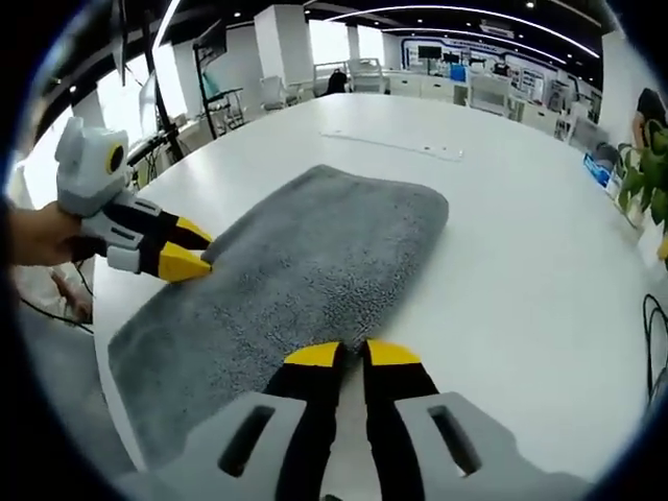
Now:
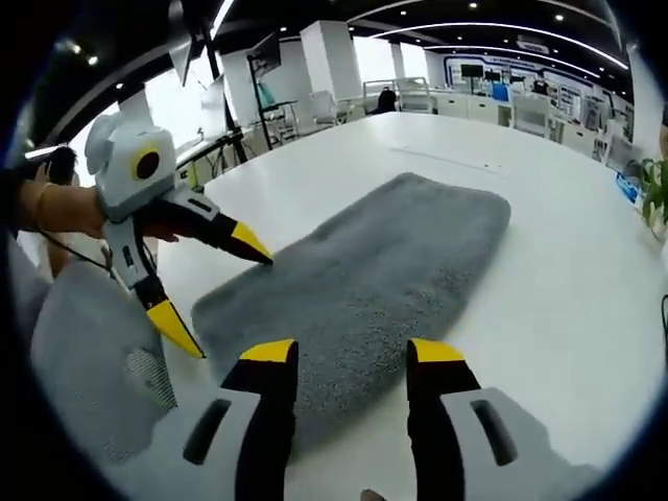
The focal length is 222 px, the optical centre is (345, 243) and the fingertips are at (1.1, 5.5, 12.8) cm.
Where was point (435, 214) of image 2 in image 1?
[349, 213]
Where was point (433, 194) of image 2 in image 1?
[347, 190]
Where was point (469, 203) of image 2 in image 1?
[392, 197]
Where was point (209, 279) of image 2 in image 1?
[125, 309]
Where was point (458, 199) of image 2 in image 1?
[379, 194]
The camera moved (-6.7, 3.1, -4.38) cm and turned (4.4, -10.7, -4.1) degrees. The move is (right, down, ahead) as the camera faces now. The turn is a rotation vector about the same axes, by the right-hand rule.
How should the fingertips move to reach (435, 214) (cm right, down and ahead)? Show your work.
Match in image 1: (349, 213)
Lens distortion: too large to triangulate
Depth by eye: about 23.8 cm
Right of the camera: about 10.3 cm
Down from the camera: about -3.3 cm
From the fingertips = (right, down, depth) - fingertips = (10.3, -3.3, 23.8) - (1.1, 5.5, 12.8) = (9.2, -8.8, 11.0) cm
Is that point where the fingertips would close? no
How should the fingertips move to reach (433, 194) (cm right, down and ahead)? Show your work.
Match in image 1: (347, 190)
Lens distortion: too large to triangulate
Depth by eye: about 26.9 cm
Right of the camera: about 11.5 cm
Down from the camera: about -6.4 cm
From the fingertips = (right, down, depth) - fingertips = (11.5, -6.4, 26.9) - (1.1, 5.5, 12.8) = (10.4, -11.9, 14.1) cm
Is that point where the fingertips would close? no
